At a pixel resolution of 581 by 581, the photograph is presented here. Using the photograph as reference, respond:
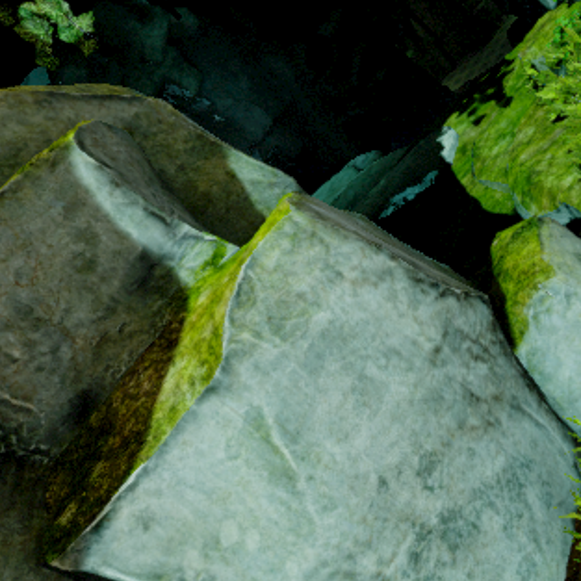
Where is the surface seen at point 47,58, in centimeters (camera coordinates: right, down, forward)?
(-187, -185, 485)

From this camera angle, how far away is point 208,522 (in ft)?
8.57

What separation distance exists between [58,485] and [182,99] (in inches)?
930

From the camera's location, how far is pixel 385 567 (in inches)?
108

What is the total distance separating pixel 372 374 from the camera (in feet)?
9.33

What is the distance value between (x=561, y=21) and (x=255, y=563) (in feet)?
25.2

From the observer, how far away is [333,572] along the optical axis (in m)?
2.65

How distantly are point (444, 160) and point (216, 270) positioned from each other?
8.70 meters

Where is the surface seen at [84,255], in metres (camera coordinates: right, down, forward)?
(-1.01, -0.20, 3.20)

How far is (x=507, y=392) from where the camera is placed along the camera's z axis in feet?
11.1

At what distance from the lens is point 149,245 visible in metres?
3.27

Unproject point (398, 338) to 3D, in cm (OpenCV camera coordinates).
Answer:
(55, 23, 296)

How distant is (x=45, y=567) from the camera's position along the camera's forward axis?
9.16ft

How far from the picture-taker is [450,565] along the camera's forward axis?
2.91 metres

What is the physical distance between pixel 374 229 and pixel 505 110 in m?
6.10

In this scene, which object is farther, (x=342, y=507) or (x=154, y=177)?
(x=154, y=177)

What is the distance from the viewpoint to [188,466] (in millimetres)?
2610

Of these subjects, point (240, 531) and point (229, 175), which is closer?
point (240, 531)

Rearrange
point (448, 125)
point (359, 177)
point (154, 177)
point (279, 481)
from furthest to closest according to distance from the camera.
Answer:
point (359, 177) > point (448, 125) > point (154, 177) > point (279, 481)

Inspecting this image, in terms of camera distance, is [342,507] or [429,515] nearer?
[342,507]

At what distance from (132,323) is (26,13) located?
3002 mm

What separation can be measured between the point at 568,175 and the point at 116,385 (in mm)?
5446

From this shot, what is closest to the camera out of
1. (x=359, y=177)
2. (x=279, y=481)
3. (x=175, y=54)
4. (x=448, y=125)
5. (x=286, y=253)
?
(x=279, y=481)
